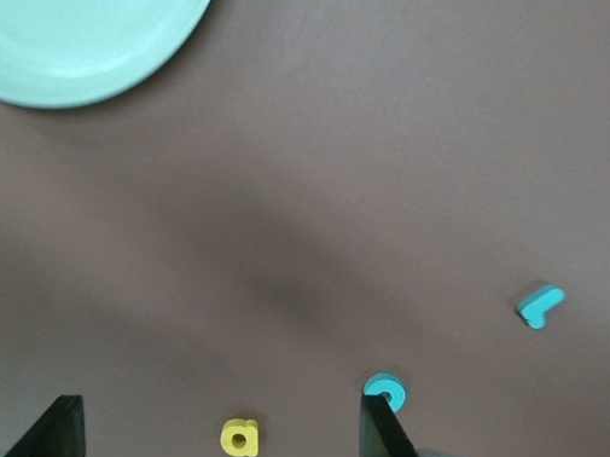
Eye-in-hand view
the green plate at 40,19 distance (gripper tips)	221 mm
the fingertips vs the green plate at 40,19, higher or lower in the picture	lower
